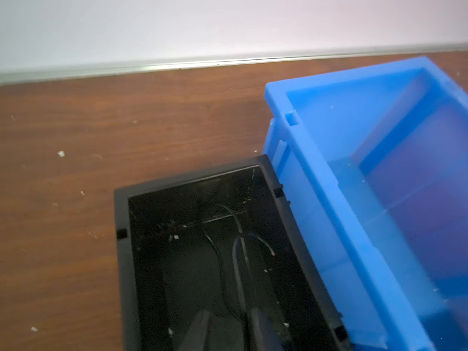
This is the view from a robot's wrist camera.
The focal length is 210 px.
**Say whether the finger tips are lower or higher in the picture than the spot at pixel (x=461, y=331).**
higher

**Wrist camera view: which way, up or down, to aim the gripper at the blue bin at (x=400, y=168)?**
up

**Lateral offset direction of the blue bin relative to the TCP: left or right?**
right

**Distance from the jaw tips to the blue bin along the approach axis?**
14 centimetres

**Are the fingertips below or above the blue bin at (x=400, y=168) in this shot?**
below

